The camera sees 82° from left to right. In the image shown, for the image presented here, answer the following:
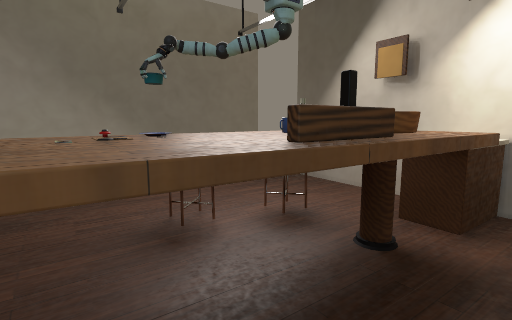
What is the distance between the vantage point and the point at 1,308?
1632 mm

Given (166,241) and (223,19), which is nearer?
(166,241)

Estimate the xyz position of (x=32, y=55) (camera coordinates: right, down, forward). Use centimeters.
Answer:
(-345.2, -161.4, 454.5)

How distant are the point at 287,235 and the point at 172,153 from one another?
6.578 feet

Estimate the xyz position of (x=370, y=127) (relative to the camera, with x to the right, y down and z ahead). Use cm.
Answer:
(58.2, -16.5, 149.6)

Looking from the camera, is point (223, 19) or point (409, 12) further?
point (223, 19)

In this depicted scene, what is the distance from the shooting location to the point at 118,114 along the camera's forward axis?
209.94 inches

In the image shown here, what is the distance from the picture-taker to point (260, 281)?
190.2 centimetres

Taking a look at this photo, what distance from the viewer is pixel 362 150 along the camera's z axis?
1199mm

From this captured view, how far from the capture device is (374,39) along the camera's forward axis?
418.7 cm

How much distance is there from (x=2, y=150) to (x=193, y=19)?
5740 millimetres

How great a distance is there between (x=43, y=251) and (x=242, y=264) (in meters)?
1.60

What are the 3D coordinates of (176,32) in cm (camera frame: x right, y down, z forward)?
(-155.7, -249.8, 576.4)

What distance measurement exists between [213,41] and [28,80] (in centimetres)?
336.3

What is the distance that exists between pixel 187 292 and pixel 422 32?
392.0 cm

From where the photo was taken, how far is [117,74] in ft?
17.23

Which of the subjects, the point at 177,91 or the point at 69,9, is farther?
the point at 177,91

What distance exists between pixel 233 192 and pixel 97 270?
7.656 ft

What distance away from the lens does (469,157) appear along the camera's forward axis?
8.437 feet

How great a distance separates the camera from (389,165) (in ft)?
7.53

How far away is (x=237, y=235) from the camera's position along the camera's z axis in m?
2.66

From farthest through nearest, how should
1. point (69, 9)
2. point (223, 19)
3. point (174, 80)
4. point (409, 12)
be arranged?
point (223, 19) → point (174, 80) → point (69, 9) → point (409, 12)

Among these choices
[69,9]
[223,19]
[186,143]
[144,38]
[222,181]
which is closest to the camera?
[222,181]
